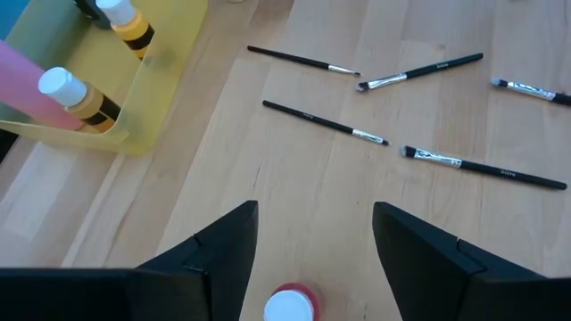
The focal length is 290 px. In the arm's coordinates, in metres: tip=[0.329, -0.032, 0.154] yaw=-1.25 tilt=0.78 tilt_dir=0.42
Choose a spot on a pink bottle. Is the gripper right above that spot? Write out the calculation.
Pink bottle: pixel (22, 97)
Going straight down, the gripper lands at: (319, 258)
Offset right in the picture ≈ -0.286 m
Offset up in the picture ≈ 0.151 m
Picture right, in the arm's axes = (cos(yaw), sin(yaw)) = (cos(-1.25), sin(-1.25)) = (0.315, -0.949)
Picture up, in the arm's axes = (-sin(yaw), cos(yaw)) = (0.949, 0.315)
Move = offset right · picture right + offset up · picture up = -0.286 · (0.315, -0.949) + 0.151 · (0.949, 0.315) = (0.053, 0.319) m
Target = tip + move = (0.329, -0.032) + (0.053, 0.319) = (0.382, 0.287) m
Distance to move = √(0.053² + 0.319²) = 0.323 m
Lined up (within 0.02 m)? 0.323 ≥ 0.02, so no
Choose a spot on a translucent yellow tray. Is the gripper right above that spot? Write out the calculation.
Translucent yellow tray: pixel (54, 36)
Going straight down, the gripper lands at: (319, 258)
Offset right in the picture ≈ -0.330 m
Offset up in the picture ≈ 0.279 m
Picture right, in the arm's axes = (cos(yaw), sin(yaw)) = (cos(-1.25), sin(-1.25)) = (0.315, -0.949)
Picture up, in the arm's axes = (-sin(yaw), cos(yaw)) = (0.949, 0.315)
Move = offset right · picture right + offset up · picture up = -0.330 · (0.315, -0.949) + 0.279 · (0.949, 0.315) = (0.161, 0.401) m
Target = tip + move = (0.329, -0.032) + (0.161, 0.401) = (0.490, 0.369) m
Distance to move = √(0.161² + 0.401²) = 0.432 m
Lined up (within 0.02 m)? 0.432 ≥ 0.02, so no
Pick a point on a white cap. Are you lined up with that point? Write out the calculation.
White cap: pixel (60, 85)
Going straight down, the gripper lands at: (319, 258)
Offset right in the picture ≈ -0.210 m
Offset up in the picture ≈ 0.132 m
Picture right, in the arm's axes = (cos(yaw), sin(yaw)) = (cos(-1.25), sin(-1.25)) = (0.315, -0.949)
Picture up, in the arm's axes = (-sin(yaw), cos(yaw)) = (0.949, 0.315)
Move = offset right · picture right + offset up · picture up = -0.210 · (0.315, -0.949) + 0.132 · (0.949, 0.315) = (0.059, 0.241) m
Target = tip + move = (0.329, -0.032) + (0.059, 0.241) = (0.388, 0.209) m
Distance to move = √(0.059² + 0.241²) = 0.248 m
Lined up (within 0.02 m)? 0.248 ≥ 0.02, so no
